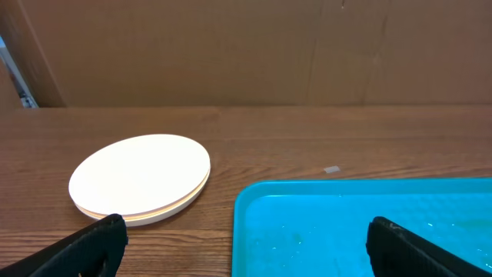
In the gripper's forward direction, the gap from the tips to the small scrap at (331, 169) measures 11 in.
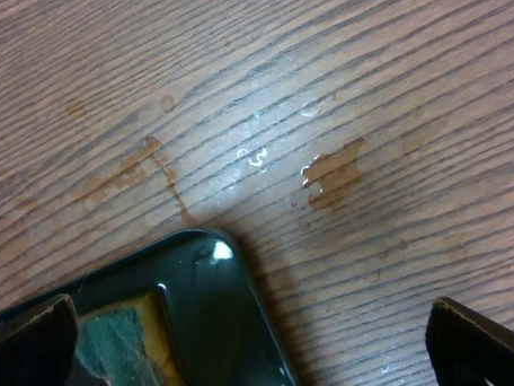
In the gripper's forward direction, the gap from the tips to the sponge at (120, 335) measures 3 in.
